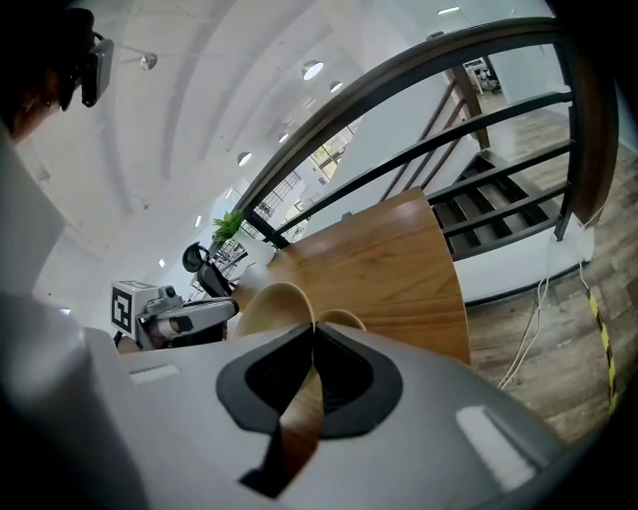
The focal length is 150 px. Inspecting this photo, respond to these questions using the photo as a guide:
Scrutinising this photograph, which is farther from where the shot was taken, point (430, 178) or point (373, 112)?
point (430, 178)

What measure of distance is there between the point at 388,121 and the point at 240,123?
4796 mm

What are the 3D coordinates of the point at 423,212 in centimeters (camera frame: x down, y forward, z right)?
(-7.0, 26.1, 21.8)

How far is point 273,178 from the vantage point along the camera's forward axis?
0.511 meters

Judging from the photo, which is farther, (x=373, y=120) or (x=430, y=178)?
(x=430, y=178)

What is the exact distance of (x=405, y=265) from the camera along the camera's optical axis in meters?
0.227

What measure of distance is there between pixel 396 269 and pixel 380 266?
33 millimetres

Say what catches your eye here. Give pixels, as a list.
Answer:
- thin bowl (266,311)
- dark stair railing (439,109)

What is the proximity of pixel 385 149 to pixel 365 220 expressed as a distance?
164.6 centimetres

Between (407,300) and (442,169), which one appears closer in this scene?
(407,300)

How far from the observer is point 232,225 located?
1.891 feet

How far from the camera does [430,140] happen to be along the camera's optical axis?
0.967 feet

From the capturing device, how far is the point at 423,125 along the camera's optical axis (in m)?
1.103

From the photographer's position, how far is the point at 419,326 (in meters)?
0.156

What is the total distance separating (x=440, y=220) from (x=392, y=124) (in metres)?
1.232

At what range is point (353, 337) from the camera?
0.277ft

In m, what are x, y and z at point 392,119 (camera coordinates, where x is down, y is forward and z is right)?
(-1.349, 1.190, 0.812)

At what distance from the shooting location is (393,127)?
1.249 metres
